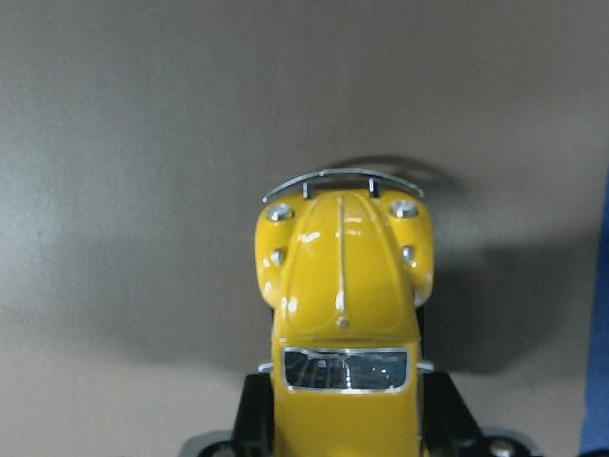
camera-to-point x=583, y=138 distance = 14.9 centimeters
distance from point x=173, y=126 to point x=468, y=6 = 9.1 centimeters
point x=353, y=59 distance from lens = 14.9 centimeters
